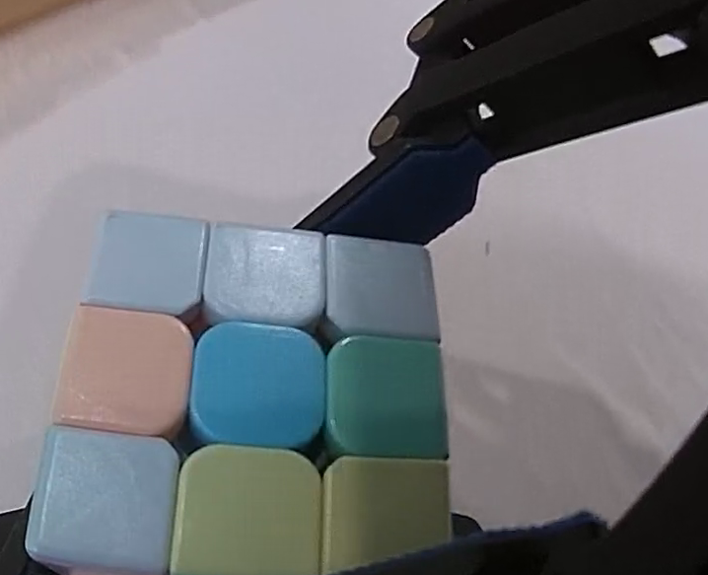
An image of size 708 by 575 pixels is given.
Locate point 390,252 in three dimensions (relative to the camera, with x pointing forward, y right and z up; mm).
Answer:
(100, 6, 6)

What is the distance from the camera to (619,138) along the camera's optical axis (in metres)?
0.365

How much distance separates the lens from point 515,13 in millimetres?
104

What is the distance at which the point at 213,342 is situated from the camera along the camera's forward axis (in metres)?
0.087

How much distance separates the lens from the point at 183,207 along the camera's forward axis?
23.7 centimetres

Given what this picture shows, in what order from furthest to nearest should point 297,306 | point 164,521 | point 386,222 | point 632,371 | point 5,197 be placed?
point 632,371 → point 5,197 → point 386,222 → point 297,306 → point 164,521

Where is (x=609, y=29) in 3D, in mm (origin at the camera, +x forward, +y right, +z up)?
(79, 40, 37)

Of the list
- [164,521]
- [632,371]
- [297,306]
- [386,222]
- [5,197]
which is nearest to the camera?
[164,521]

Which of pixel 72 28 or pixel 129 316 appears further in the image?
pixel 72 28

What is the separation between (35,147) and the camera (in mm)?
233

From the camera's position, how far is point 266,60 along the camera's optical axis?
1.007ft

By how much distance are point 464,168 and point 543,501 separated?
15.1cm

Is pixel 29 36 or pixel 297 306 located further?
pixel 29 36

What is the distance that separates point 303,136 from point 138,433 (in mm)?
221

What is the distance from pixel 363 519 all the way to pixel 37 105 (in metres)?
0.254

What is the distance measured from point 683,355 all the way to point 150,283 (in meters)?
0.274

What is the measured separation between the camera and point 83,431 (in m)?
0.076

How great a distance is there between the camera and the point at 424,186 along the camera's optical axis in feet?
0.371

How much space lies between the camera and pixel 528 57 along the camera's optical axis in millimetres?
94

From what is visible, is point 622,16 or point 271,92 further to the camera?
point 271,92

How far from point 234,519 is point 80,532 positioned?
0.020 meters

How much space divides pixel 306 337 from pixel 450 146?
4.5 cm

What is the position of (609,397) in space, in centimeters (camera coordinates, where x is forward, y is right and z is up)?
(24.6, 11.3, -4.6)
